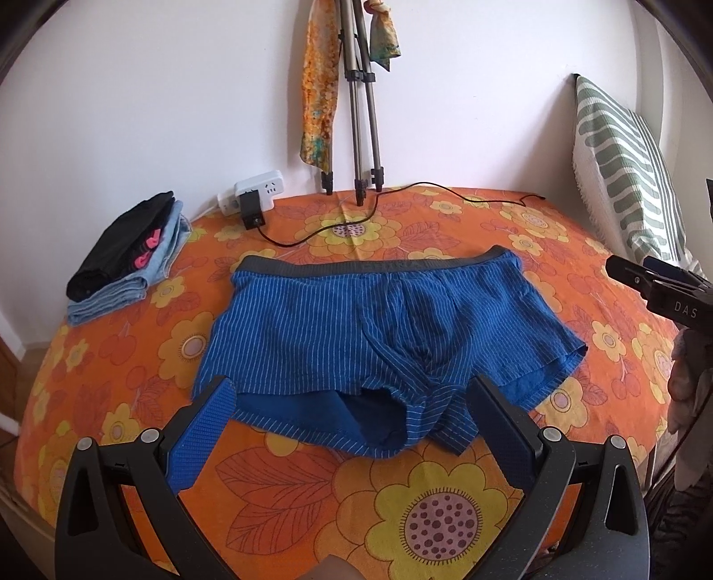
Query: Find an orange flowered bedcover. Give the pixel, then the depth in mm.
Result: (401, 504), 150 millimeters
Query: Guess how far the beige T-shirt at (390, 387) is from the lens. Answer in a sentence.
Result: No beige T-shirt in view, so I can't say.
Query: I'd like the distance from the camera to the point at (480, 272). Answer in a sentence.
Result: The point at (480, 272) lies at roughly 315 millimeters from the camera.
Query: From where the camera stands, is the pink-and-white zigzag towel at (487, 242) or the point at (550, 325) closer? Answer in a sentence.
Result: I don't see the pink-and-white zigzag towel anywhere in the frame.
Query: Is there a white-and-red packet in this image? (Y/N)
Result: N
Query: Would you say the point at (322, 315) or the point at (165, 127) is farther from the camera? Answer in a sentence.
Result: Depth comparison of the point at (322, 315) and the point at (165, 127): the farther is the point at (165, 127).
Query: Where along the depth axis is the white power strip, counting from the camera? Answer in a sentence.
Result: From the lens, the white power strip is about 455 millimeters away.
